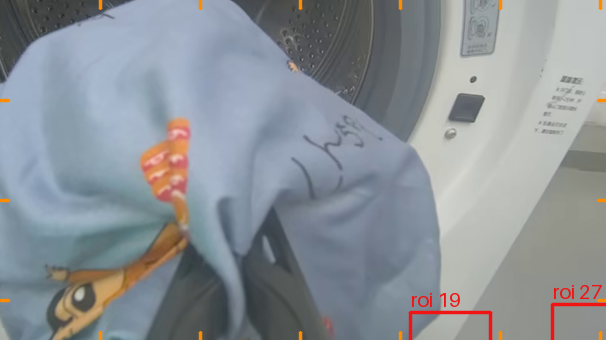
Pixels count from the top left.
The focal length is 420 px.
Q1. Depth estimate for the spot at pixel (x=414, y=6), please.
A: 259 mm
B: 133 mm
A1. A

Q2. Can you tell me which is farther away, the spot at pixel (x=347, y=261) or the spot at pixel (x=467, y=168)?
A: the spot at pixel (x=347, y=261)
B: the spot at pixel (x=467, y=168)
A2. B

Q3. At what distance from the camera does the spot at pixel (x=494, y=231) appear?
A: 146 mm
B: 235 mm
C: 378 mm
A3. C

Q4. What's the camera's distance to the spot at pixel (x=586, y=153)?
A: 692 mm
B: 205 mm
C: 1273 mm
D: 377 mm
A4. C

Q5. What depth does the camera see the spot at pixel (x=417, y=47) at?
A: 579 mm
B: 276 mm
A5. B

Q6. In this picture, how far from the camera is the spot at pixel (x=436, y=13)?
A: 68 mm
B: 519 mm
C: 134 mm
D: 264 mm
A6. D

